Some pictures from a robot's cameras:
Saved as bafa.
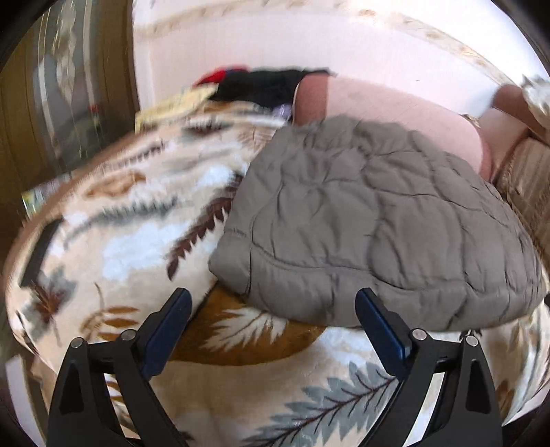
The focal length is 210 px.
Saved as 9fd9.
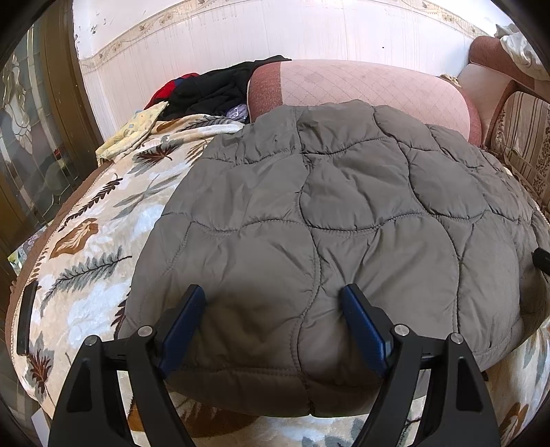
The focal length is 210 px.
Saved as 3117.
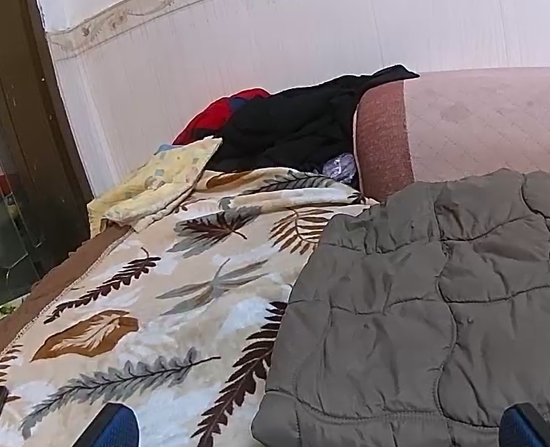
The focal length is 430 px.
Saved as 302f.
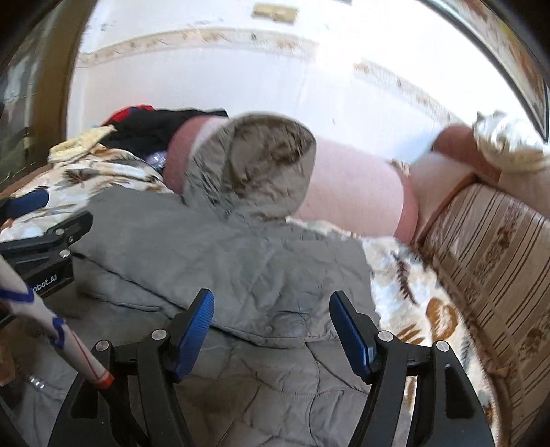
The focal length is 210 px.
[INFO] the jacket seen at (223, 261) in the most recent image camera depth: 9.2 inches
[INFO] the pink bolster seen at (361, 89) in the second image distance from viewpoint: 17.2 inches
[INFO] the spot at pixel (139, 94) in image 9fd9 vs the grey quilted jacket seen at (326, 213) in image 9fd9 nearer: the grey quilted jacket seen at (326, 213) in image 9fd9
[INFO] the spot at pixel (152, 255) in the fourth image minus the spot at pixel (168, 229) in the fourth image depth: -1.7 inches
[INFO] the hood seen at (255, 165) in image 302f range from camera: 18.4 inches
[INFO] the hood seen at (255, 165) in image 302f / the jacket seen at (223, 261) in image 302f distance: 12.1 inches
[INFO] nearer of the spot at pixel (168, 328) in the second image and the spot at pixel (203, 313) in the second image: the spot at pixel (168, 328) in the second image
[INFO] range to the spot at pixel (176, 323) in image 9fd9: 3.0 inches
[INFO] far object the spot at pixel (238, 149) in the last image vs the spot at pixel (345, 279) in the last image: the spot at pixel (238, 149) in the last image
